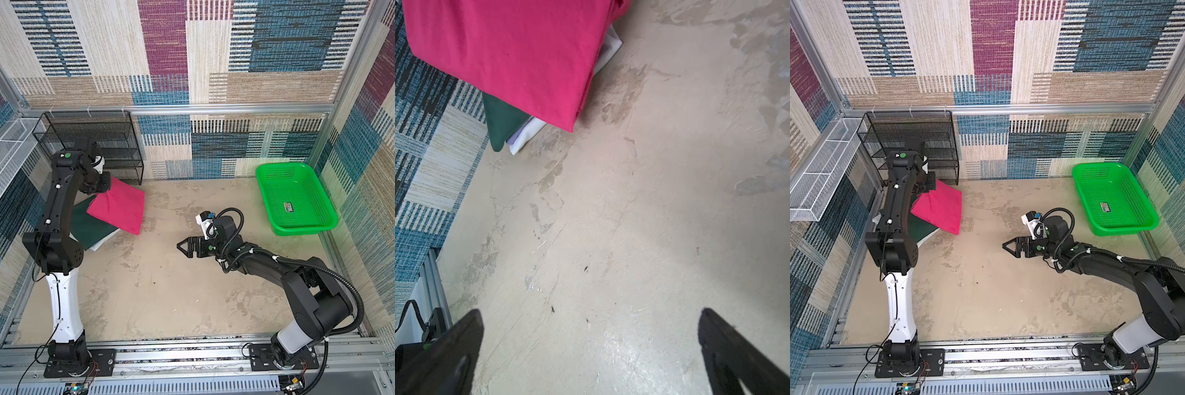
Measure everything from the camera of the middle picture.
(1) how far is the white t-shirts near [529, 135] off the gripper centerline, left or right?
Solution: 106 millimetres to the left
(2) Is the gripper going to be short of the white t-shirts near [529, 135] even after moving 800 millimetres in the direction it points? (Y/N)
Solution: N
